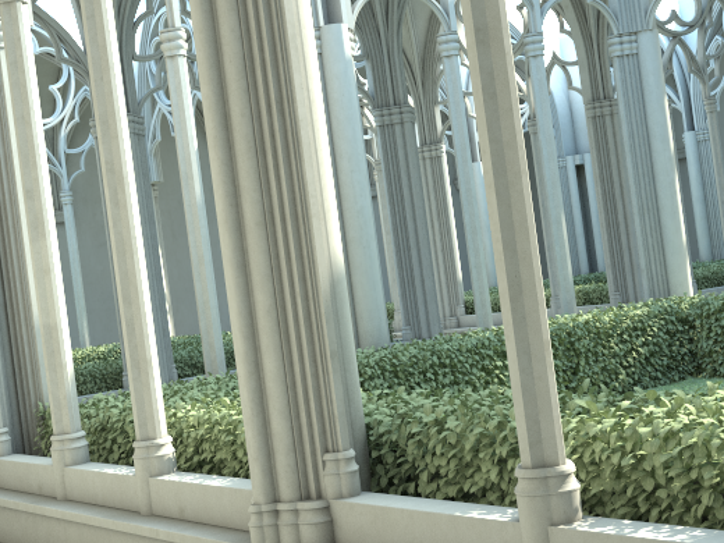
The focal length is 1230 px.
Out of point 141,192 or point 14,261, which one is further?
point 141,192

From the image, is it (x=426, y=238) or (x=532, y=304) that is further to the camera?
(x=426, y=238)

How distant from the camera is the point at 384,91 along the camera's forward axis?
728 inches

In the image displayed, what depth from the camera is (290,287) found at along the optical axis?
5.93 meters

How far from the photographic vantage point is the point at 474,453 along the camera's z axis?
18.9 ft

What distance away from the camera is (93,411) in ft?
29.3

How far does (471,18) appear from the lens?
4786 mm

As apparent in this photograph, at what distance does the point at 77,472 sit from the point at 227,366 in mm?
8784

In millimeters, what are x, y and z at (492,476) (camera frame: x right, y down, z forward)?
(575, 909, 5494)

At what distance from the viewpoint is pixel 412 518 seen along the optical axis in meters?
5.38

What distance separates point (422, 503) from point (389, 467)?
2.39 feet

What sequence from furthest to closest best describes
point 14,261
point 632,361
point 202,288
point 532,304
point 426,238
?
point 426,238
point 632,361
point 202,288
point 14,261
point 532,304

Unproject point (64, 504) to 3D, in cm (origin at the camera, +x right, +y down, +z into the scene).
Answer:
(-199, 157, 821)

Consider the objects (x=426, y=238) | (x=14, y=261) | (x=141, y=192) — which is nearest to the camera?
(x=14, y=261)

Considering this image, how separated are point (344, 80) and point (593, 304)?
39.3ft

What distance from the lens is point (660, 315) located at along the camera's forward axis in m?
13.2

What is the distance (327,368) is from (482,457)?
87 centimetres

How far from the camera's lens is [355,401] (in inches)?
245

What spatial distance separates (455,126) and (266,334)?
756 centimetres

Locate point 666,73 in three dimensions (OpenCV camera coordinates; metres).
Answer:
(5.50, -3.59, 22.60)

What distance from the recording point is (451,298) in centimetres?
2485

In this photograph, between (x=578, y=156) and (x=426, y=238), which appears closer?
(x=426, y=238)

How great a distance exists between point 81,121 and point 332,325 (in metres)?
24.5
